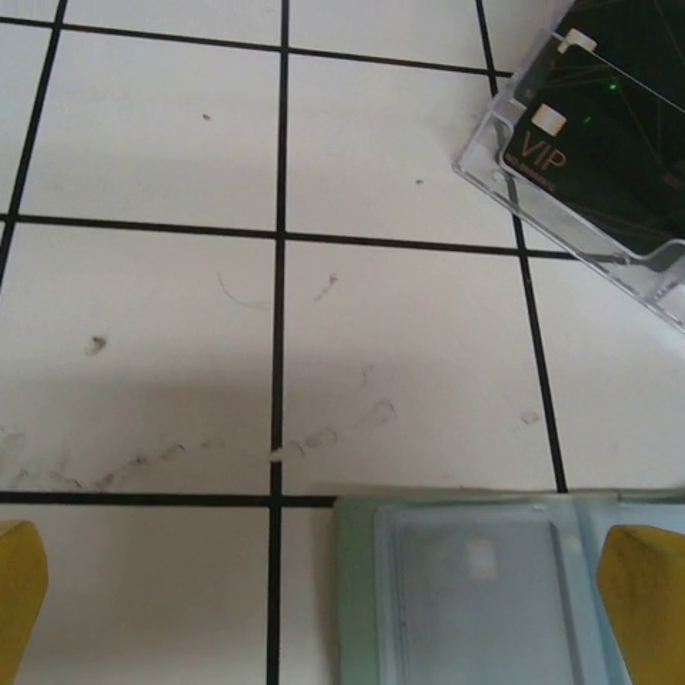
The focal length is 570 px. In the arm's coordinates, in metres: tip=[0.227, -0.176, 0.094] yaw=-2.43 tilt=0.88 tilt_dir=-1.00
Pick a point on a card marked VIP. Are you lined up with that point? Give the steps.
Card marked VIP: at (637, 134)
Spot straight below the gripper: (273, 567)
Gap right in the image: about 0.128 m
Gap up in the image: about 0.151 m
Image right, in the arm's axes = (cos(yaw), sin(yaw)) = (cos(-2.43), sin(-2.43)) = (-0.757, -0.653)
Image up, in the arm's axes = (-sin(yaw), cos(yaw)) = (0.653, -0.757)
Move = gap right * image right + gap up * image up = 0.128 * (-0.757, -0.653) + 0.151 * (0.653, -0.757) = (0.002, -0.198) m
Goal = tip + move = (0.227, -0.176) + (0.002, -0.198) = (0.229, -0.374) m
Length of the move = sqrt(0.002^2 + (-0.198)^2) = 0.198 m
Lined up (within 0.02 m)? 0.198 >= 0.02, so no
